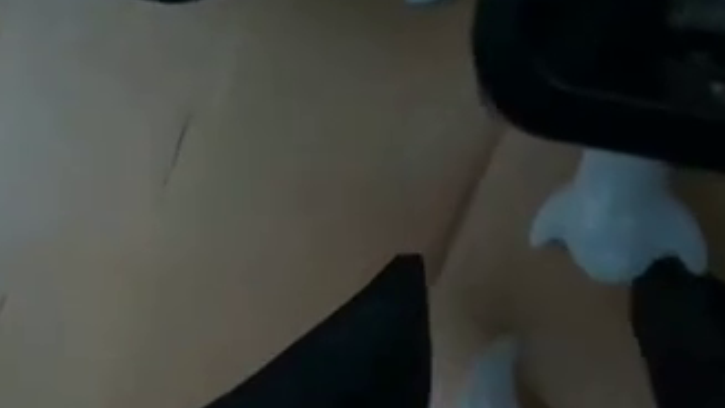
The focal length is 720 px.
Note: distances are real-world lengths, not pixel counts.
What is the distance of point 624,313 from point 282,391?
0.199 ft

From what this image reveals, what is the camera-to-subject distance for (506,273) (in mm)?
111

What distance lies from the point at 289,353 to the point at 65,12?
0.292 ft

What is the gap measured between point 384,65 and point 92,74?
0.054m

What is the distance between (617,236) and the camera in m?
0.102

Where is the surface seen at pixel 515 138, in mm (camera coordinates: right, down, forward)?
(24, -10, 108)

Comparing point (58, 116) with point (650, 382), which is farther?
point (58, 116)

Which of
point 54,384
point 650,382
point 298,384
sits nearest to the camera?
point 298,384

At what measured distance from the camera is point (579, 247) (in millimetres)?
104

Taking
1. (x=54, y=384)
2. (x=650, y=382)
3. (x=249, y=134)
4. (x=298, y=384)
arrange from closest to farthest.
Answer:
(x=298, y=384) → (x=650, y=382) → (x=249, y=134) → (x=54, y=384)

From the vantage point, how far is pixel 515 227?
0.109 m

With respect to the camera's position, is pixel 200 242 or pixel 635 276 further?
pixel 200 242

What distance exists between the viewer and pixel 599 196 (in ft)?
0.335

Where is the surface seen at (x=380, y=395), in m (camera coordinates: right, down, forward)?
(0.002, 0.018, 0.070)

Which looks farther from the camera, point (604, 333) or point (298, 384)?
point (604, 333)

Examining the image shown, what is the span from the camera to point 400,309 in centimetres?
8.3

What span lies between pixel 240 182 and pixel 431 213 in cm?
3.3

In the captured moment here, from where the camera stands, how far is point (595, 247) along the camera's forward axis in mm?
103

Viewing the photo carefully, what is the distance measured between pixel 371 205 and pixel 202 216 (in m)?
0.030

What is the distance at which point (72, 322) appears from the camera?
14.1cm

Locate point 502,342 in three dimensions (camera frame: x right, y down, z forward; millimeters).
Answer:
(22, 22, 112)

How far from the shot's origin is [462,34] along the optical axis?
109mm

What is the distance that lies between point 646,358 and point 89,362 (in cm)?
9.8
